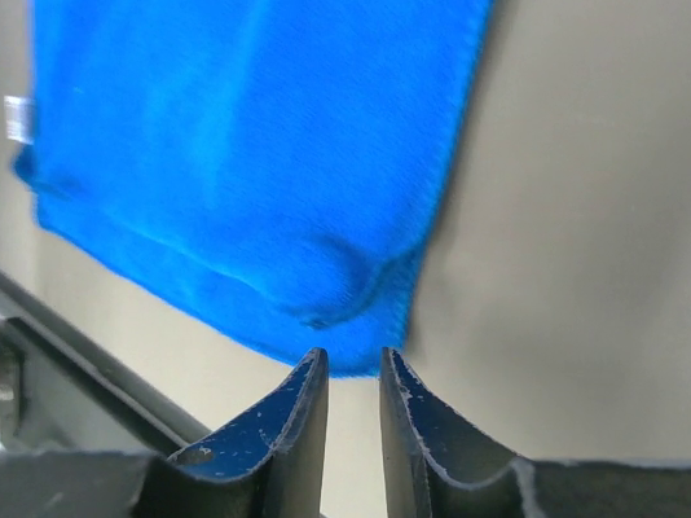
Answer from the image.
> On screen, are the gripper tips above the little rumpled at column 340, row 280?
No.
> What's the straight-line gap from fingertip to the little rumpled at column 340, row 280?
Approx. 3.8 cm.
